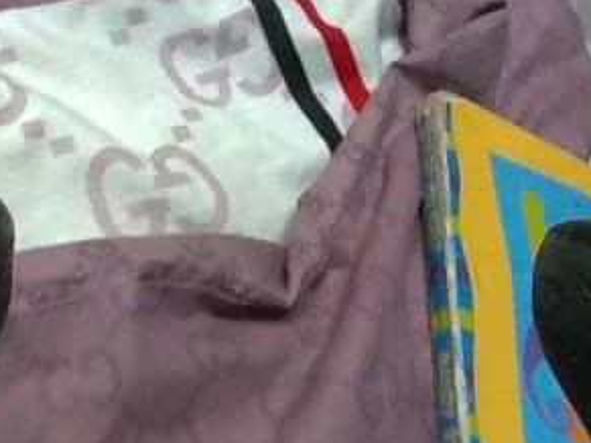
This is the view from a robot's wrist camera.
Between pixel <299, 403> and pixel <553, 72>, the one more in the foreground is pixel <299, 403>.
Of pixel <407, 187> and pixel <55, 133>, the one sitting further away is pixel <407, 187>.
Pixel <401, 297> and pixel <553, 72> are 19 cm apart.
The distance separating pixel <299, 190> and pixel <407, 187> is roughly 3 cm.
Of pixel <401, 297> and pixel <141, 423>, the one in front from the camera's view is pixel <141, 423>.
Looking through the camera, pixel <299, 190> is about 24 cm away.
